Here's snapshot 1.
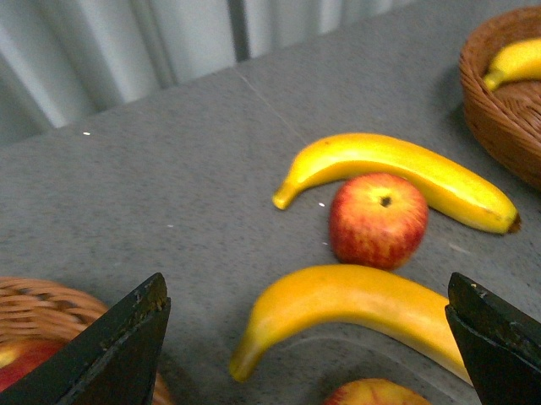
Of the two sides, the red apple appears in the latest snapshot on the right.
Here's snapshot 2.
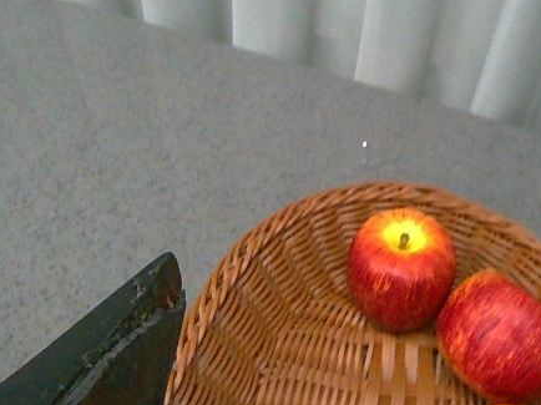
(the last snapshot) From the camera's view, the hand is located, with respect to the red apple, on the left.
